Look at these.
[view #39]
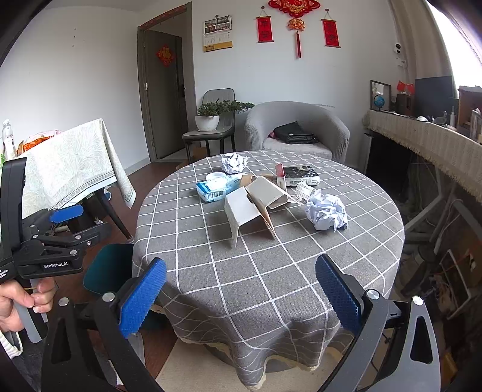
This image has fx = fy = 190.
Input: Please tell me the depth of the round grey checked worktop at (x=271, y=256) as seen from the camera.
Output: The depth is 7.6 inches.
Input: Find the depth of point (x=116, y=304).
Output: It's roughly 2.4 inches from the lens.
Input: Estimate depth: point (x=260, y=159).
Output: Somewhere near 18.8 inches.
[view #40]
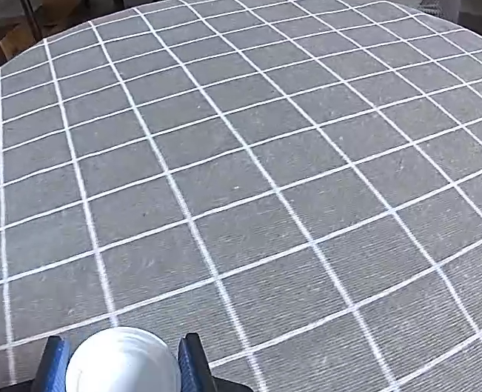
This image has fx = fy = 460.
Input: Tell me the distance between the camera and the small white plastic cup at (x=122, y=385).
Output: About 4.3 inches.
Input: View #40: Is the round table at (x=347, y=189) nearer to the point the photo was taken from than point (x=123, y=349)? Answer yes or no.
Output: No.
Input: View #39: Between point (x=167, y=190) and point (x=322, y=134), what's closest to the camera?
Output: The nearer one is point (x=167, y=190).
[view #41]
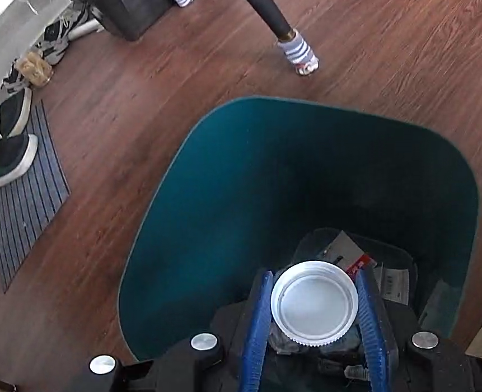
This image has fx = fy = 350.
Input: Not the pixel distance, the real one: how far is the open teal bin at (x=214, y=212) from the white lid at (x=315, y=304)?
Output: That's roughly 8.5 inches.
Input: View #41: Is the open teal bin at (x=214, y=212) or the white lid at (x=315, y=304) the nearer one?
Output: The white lid is closer.
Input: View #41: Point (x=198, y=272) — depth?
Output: 13.0 inches.
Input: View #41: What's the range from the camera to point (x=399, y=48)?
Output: Close to 21.8 inches.
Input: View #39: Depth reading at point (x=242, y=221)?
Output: Roughly 7.6 inches.
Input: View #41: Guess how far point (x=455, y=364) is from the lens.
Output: Approximately 2.4 inches.
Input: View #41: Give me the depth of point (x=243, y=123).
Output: 11.2 inches, roughly.
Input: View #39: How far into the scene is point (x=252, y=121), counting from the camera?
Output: Somewhere near 43.4 inches.
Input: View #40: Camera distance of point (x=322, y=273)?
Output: Depth: 6.6 inches.
